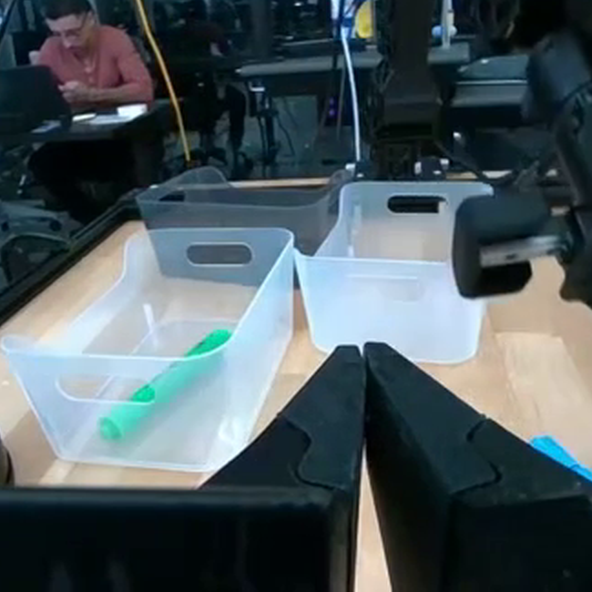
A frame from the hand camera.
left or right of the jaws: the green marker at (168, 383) left
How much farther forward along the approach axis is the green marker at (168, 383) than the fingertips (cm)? about 17.6 cm
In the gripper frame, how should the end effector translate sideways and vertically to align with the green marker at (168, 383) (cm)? 8.4 cm left, then 10.7 cm down
